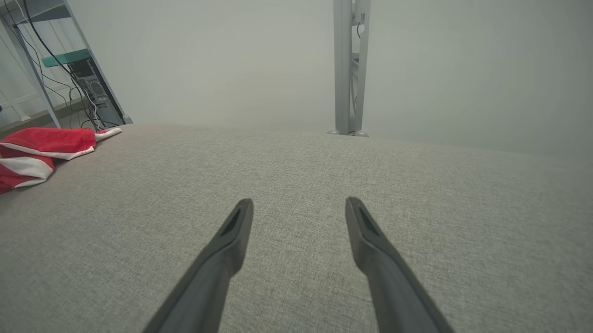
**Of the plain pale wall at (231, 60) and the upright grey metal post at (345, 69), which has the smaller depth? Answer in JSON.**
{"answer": "upright grey metal post"}

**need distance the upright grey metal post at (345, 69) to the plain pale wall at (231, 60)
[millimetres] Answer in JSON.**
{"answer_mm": 331}

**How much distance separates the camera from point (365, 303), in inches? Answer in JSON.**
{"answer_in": 5.2}

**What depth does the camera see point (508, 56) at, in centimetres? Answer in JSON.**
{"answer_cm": 40.1}

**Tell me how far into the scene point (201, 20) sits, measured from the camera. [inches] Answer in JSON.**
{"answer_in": 24.3}

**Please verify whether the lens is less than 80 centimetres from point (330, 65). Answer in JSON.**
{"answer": true}

